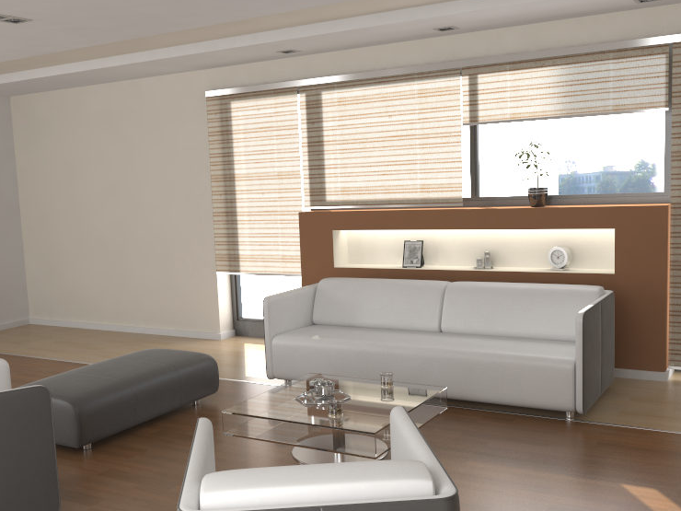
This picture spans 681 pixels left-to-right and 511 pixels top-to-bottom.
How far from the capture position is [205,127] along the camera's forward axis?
7.51m

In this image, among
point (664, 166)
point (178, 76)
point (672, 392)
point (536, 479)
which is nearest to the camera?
point (536, 479)

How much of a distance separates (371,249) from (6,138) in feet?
14.5

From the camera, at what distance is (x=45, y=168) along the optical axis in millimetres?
8610

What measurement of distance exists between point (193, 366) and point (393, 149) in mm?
2468

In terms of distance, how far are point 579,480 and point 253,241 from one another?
409 cm

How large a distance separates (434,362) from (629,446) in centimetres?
128

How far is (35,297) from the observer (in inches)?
351

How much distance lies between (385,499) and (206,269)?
5.75m

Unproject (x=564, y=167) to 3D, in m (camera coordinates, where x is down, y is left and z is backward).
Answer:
(-0.66, -1.67, -6.24)

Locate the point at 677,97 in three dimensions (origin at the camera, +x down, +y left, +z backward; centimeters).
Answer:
(-104, -222, -557)

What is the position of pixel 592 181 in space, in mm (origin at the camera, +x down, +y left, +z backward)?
(-539, -1849, -6155)

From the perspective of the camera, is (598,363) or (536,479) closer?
(536,479)

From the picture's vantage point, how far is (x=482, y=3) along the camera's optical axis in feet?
17.5

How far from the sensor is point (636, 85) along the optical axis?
5689 mm

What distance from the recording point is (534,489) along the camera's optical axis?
12.7ft

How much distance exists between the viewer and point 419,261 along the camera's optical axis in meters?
6.61

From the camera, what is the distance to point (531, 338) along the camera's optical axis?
18.0 feet

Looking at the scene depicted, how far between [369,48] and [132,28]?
2.09 meters

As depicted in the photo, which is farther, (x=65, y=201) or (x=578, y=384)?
(x=65, y=201)

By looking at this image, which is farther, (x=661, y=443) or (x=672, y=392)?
(x=672, y=392)

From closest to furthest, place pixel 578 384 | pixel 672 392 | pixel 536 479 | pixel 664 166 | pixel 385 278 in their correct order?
pixel 536 479, pixel 578 384, pixel 672 392, pixel 664 166, pixel 385 278

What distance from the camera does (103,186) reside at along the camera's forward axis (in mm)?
8226
